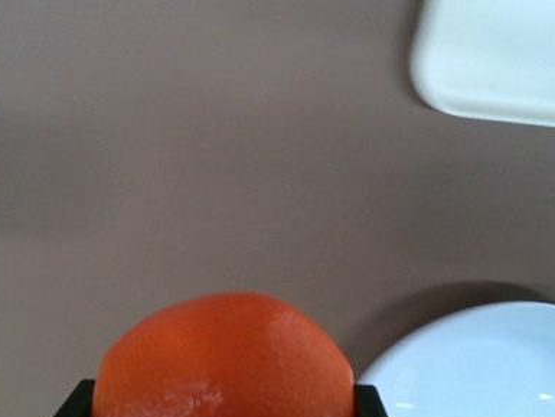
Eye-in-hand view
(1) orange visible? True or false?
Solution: true
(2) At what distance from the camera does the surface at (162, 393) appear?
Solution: 0.127 metres
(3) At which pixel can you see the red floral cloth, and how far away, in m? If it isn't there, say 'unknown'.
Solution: unknown
